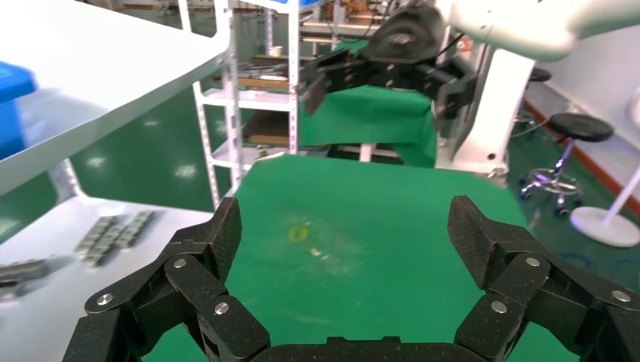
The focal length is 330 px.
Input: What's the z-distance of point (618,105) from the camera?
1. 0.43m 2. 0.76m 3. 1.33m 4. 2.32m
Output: 4
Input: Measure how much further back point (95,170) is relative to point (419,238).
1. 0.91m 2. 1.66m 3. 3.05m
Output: 2
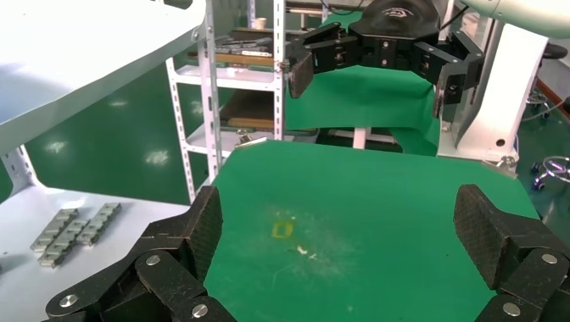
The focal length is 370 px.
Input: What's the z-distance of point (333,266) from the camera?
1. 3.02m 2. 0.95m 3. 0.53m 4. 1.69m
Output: 3
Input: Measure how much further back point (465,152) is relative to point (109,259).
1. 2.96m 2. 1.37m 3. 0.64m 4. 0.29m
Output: 2
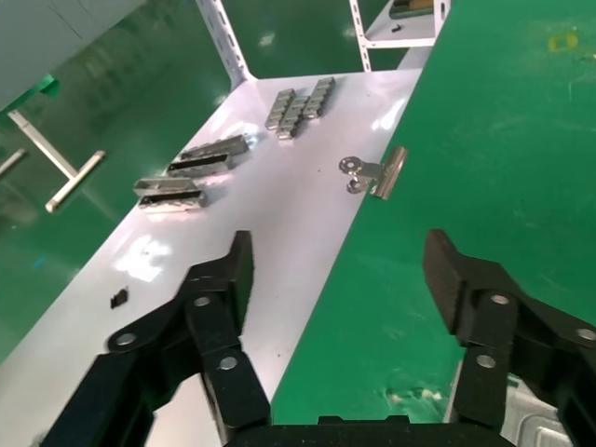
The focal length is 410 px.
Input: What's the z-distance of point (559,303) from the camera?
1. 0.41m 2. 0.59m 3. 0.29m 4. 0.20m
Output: 3
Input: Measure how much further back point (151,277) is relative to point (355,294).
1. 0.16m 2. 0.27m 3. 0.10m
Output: 2
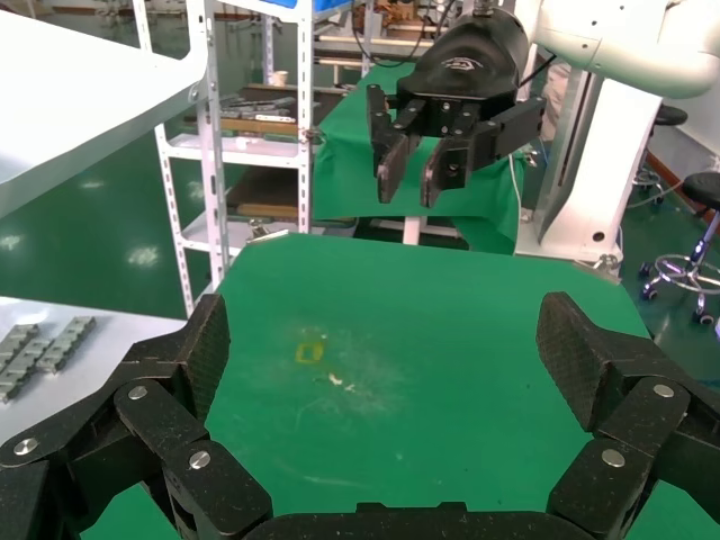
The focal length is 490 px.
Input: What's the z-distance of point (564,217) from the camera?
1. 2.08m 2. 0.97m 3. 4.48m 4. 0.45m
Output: 1
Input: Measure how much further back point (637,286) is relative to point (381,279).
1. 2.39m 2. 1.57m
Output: 2
